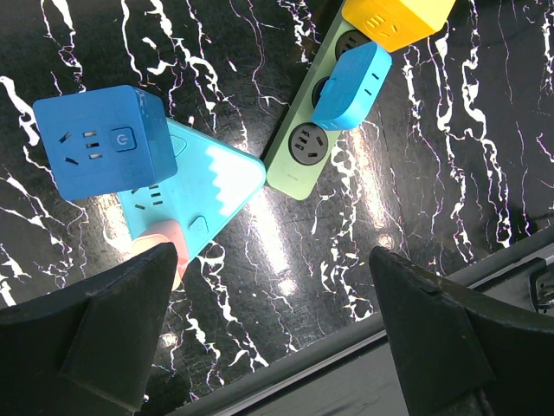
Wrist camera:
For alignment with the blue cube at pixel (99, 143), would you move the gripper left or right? left
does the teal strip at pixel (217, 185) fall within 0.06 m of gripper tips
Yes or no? No.
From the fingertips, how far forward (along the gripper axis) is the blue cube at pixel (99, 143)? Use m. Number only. 0.073
